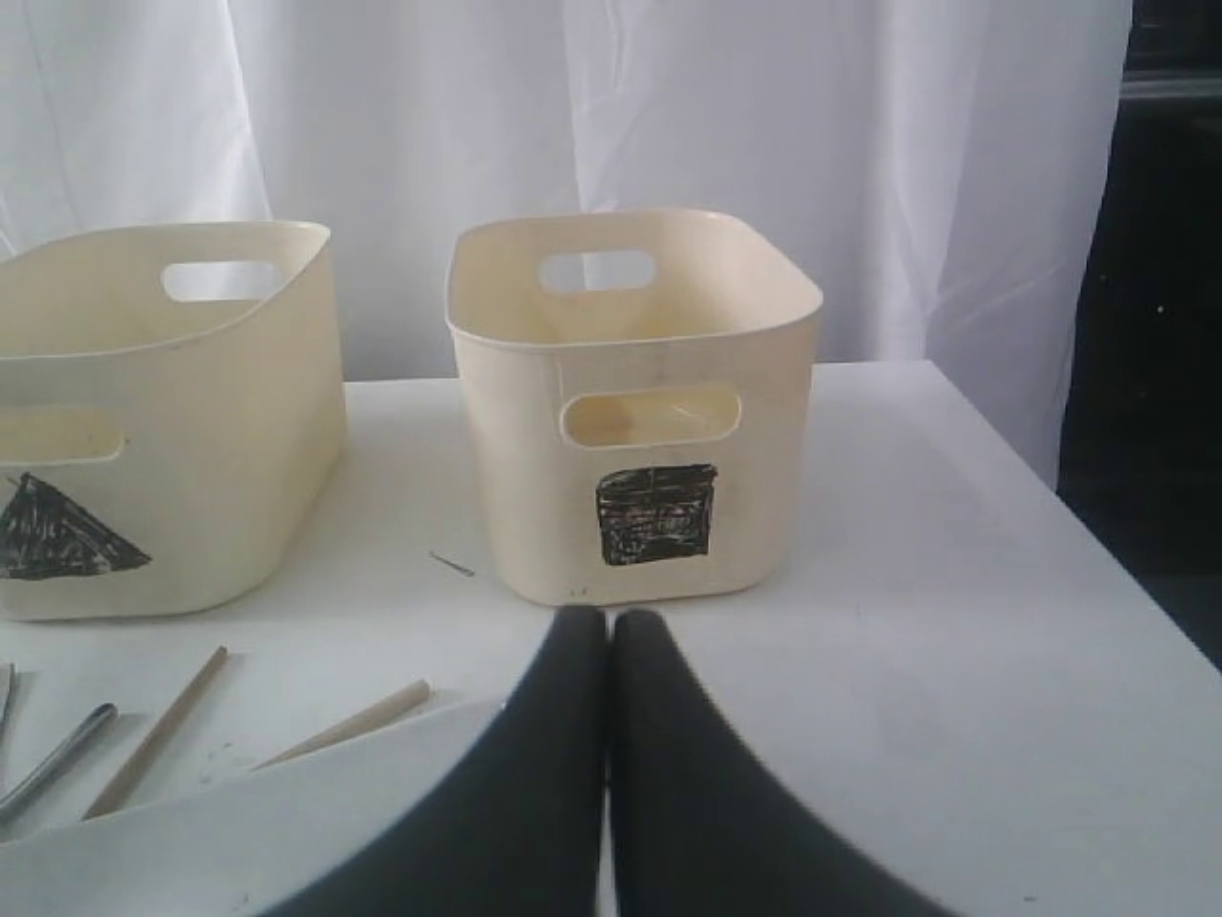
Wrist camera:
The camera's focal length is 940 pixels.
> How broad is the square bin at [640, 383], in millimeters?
Around 149 mm
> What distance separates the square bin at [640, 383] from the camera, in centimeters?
Around 38.1 cm
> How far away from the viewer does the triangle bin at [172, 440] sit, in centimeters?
Around 42.0 cm
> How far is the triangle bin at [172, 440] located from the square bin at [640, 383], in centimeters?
Around 21.1 cm
